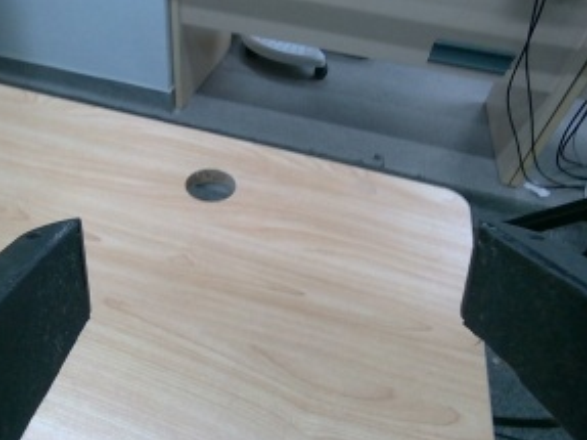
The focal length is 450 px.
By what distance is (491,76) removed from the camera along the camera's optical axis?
1.34 m

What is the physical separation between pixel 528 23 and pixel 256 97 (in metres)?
0.91

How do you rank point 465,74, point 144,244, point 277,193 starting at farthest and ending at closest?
1. point 465,74
2. point 277,193
3. point 144,244

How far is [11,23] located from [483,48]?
1.58m

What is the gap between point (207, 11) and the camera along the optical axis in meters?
1.36

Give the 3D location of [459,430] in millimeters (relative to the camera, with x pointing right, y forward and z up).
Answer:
(103, 299, -133)

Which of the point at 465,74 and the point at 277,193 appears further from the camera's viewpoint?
the point at 465,74

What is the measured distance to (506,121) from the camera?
165.0cm

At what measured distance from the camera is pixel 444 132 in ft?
5.67

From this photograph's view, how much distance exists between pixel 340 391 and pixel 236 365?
0.234 ft

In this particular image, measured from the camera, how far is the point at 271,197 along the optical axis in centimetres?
43.2

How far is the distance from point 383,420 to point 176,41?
55.72 inches

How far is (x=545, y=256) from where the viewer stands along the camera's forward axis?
82 millimetres

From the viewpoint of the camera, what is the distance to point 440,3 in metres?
1.23

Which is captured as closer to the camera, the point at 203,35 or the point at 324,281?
the point at 324,281

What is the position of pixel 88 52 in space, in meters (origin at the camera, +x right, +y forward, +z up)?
(-0.737, 1.506, 0.606)

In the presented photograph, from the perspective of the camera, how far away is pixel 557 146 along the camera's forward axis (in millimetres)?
1627

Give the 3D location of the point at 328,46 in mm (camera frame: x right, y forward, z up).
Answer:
(102, 1364, 530)

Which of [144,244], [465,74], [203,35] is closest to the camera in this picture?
[144,244]

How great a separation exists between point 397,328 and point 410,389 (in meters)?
0.05

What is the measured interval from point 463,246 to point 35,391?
0.40 metres

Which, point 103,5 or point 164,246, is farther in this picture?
point 103,5

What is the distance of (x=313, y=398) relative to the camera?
0.30 meters
